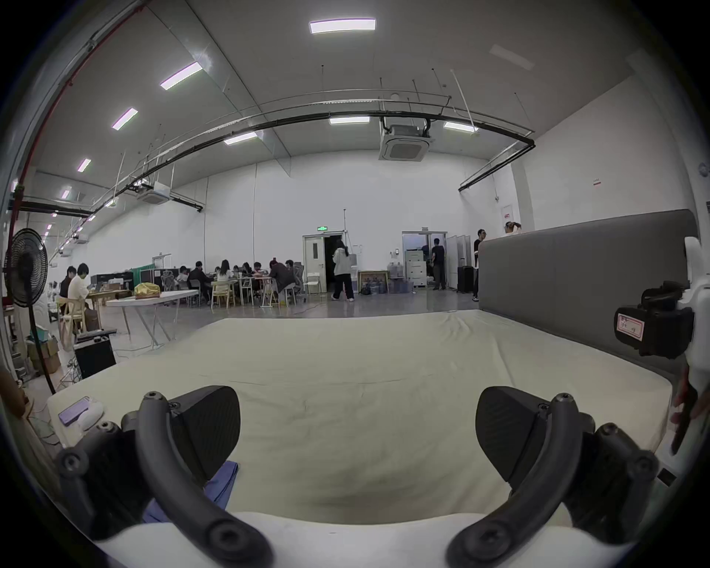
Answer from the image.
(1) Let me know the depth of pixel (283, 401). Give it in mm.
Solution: 486mm
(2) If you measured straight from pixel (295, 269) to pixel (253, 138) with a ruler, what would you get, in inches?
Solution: 186.8in
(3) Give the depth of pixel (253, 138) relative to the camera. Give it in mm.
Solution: 5254mm
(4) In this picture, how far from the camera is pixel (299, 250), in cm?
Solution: 725.0cm
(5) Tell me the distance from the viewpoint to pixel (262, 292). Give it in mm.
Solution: 5449mm
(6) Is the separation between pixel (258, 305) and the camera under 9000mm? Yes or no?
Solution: yes
